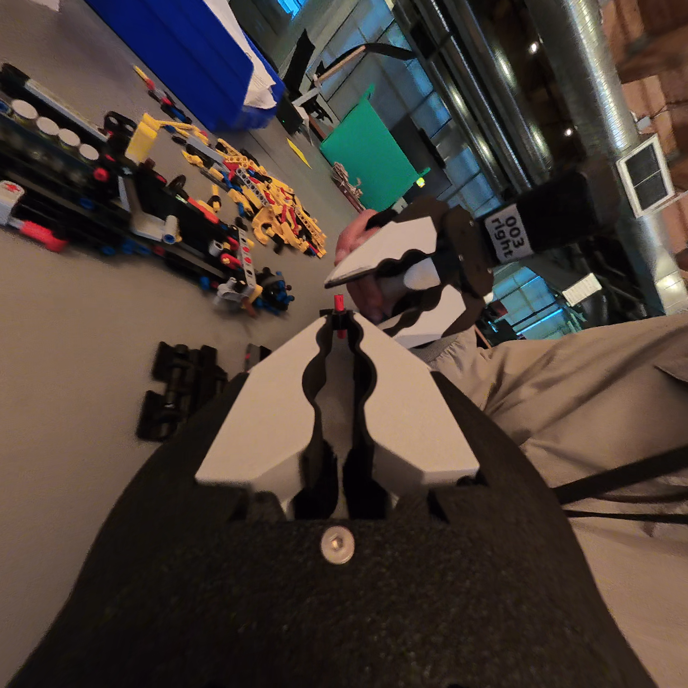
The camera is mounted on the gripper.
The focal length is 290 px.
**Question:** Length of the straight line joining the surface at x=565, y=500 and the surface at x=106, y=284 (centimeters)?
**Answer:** Approx. 38.3 cm

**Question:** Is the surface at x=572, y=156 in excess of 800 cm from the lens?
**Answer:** Nope

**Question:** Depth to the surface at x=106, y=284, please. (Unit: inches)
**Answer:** Approx. 6.3 in

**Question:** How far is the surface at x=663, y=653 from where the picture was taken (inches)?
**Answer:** Approx. 6.2 in

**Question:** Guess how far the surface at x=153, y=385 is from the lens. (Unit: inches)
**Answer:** Approx. 5.9 in

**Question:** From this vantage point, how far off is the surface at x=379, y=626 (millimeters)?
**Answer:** Approx. 41 mm

